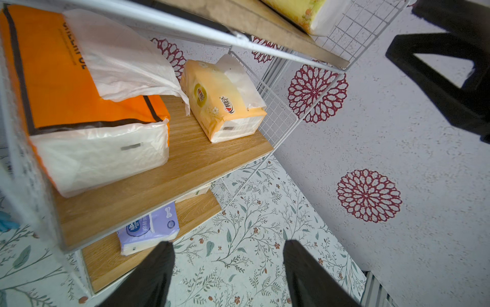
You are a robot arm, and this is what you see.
Input: If y coordinates were measured upward from the bottom edge of the photo, which of the yellow-orange tissue pack at (x=228, y=116) or the purple tissue pack at (x=155, y=228) would have the smaller y?
a. the purple tissue pack
b. the yellow-orange tissue pack
Output: a
Input: If y grows downward from the top of the photo, does the purple tissue pack at (x=155, y=228) have a smaller y than the yellow-orange tissue pack at (x=228, y=116)?
a. yes
b. no
Output: b
Input: From the camera's view, which side of the gripper, right or left, is the same side the purple tissue pack at (x=155, y=228) is on?
a. right
b. left
Output: b
